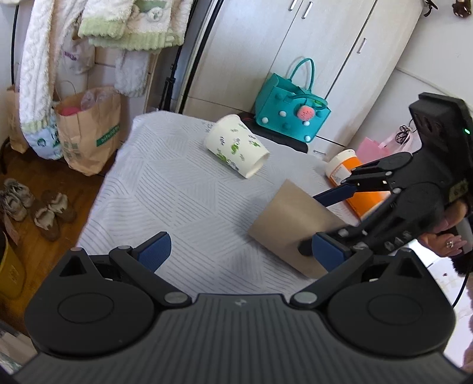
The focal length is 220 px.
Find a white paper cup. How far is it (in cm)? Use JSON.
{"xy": [230, 140], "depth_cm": 30.2}
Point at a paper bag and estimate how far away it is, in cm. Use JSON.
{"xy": [89, 139], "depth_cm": 72.9}
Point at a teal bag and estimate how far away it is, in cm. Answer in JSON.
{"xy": [288, 110], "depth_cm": 84.8}
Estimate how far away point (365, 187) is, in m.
0.219
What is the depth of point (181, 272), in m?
0.186
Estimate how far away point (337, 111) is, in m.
1.099
